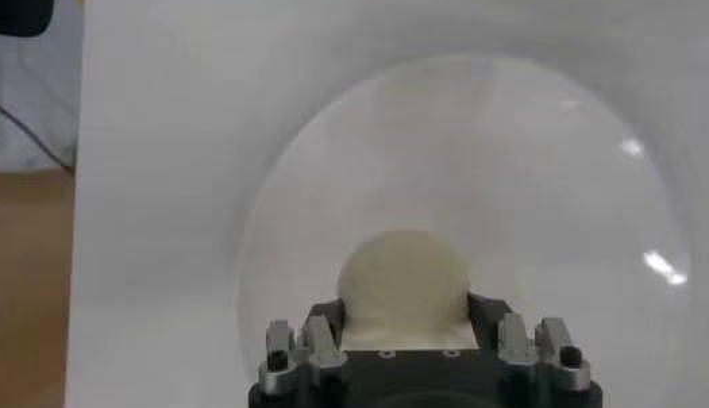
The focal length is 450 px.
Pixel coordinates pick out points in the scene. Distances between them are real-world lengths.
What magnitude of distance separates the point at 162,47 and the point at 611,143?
0.987ft

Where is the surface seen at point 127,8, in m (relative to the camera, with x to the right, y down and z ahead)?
(-0.138, -0.119, 0.282)

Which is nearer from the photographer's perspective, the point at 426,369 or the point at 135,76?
the point at 426,369

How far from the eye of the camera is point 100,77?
281mm

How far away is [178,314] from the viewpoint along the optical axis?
11.38 inches

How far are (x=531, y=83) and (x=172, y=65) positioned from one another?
229 mm

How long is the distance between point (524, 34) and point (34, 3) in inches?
30.72

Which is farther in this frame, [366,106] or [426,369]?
[366,106]

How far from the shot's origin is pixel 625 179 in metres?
0.30

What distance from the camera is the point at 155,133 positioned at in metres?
0.28

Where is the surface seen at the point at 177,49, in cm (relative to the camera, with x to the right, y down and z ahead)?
(-10.9, -9.6, 28.5)

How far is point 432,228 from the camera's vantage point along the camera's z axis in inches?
11.83

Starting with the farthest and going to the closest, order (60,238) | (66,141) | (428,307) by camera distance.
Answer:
(60,238)
(66,141)
(428,307)

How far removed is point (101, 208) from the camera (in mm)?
283

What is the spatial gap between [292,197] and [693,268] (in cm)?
31.3

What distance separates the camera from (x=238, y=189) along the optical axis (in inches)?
11.46

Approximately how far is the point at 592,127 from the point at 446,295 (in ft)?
0.55

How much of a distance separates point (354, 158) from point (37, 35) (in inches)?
28.57

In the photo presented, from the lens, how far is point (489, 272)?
1.003 ft

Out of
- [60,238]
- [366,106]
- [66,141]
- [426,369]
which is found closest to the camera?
[426,369]

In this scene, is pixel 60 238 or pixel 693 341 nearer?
pixel 693 341

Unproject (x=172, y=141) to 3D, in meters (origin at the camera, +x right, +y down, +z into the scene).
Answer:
(-0.113, -0.039, 0.286)

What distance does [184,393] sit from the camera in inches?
11.44
